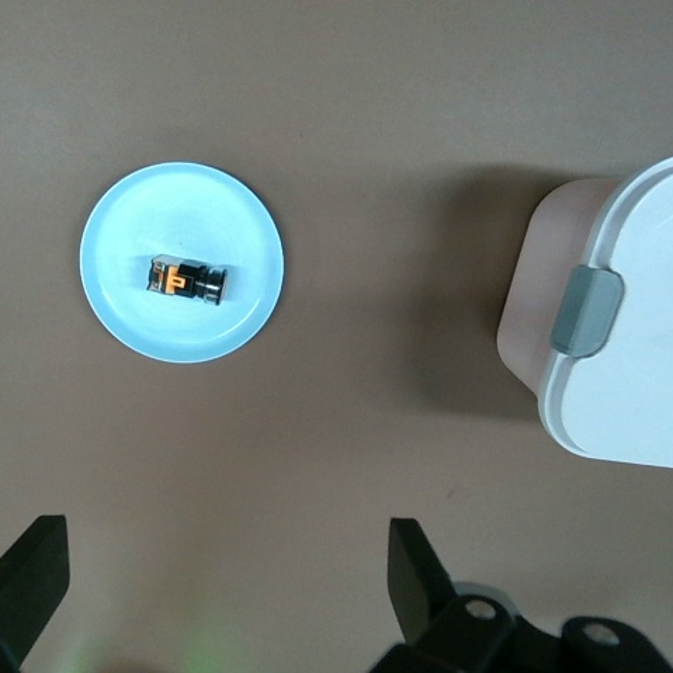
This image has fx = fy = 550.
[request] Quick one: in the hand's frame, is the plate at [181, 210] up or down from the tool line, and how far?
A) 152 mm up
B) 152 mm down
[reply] A) 152 mm up
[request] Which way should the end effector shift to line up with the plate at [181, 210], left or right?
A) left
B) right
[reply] A) left
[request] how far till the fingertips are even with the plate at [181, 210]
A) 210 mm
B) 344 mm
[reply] B) 344 mm
